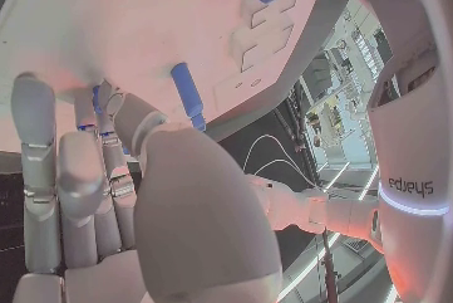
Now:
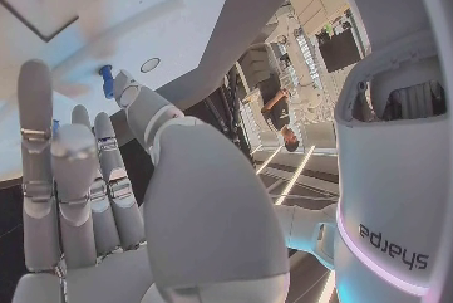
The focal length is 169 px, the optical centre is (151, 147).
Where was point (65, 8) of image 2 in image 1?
[250, 63]
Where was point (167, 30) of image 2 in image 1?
[266, 65]
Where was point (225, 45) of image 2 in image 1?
[292, 67]
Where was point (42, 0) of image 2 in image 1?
[247, 60]
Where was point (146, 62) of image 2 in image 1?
[252, 82]
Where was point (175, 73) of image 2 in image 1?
[261, 88]
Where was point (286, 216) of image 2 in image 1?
[345, 206]
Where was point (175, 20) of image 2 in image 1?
[270, 60]
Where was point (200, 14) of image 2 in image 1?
[281, 55]
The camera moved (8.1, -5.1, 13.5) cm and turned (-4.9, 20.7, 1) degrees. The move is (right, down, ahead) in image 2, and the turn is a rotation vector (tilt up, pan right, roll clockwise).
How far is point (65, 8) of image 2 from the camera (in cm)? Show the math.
Same point in image 1: (250, 63)
Lens distortion: too large to triangulate
Estimated depth ~ 5.2 cm
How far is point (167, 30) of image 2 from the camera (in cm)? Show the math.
Same point in image 1: (266, 65)
Lens distortion: too large to triangulate
Estimated depth ~ 13.2 cm
